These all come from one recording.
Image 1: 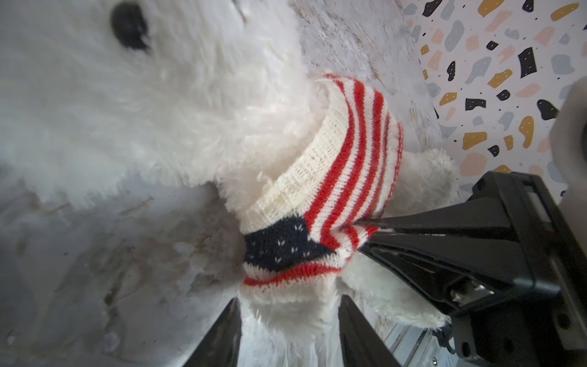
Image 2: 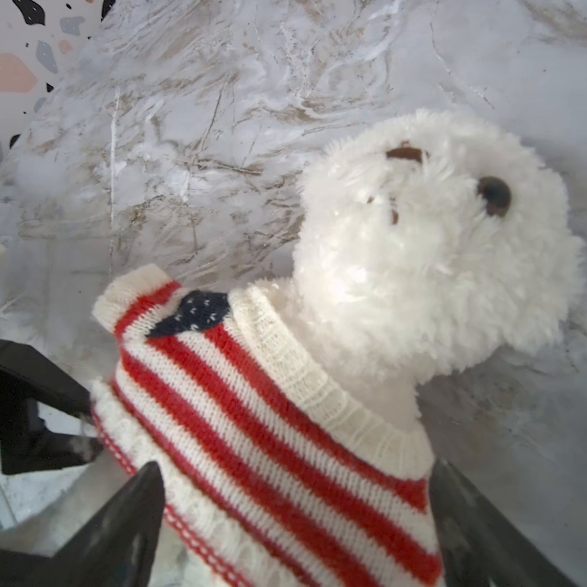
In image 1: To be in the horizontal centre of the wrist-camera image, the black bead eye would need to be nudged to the right.
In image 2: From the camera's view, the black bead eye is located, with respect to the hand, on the right.
